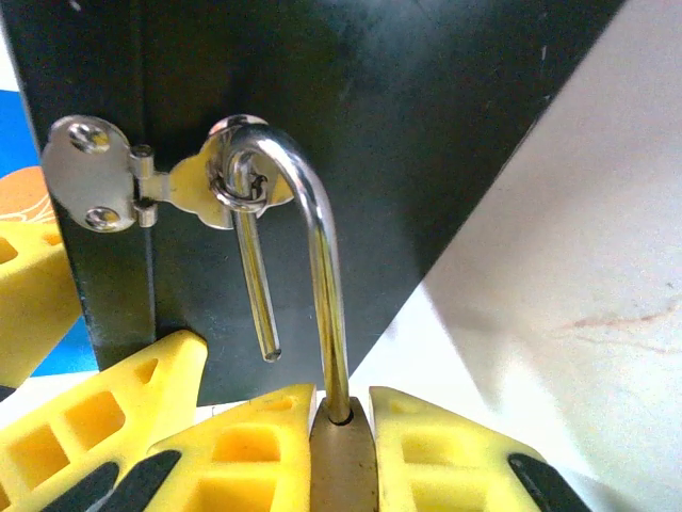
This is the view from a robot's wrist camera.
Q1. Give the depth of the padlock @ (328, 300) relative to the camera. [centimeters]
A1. I'd estimate 7.4 centimeters.

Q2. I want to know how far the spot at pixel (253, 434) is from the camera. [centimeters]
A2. Maybe 7.2 centimeters.

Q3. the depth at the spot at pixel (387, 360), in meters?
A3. I'd estimate 0.139 meters.

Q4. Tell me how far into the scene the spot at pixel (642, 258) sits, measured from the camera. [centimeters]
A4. Around 6.3 centimeters.

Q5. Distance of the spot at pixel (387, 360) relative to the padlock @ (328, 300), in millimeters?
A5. Roughly 73 millimeters in a straight line.

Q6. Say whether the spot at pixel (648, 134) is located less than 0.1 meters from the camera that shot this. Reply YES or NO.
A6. YES.

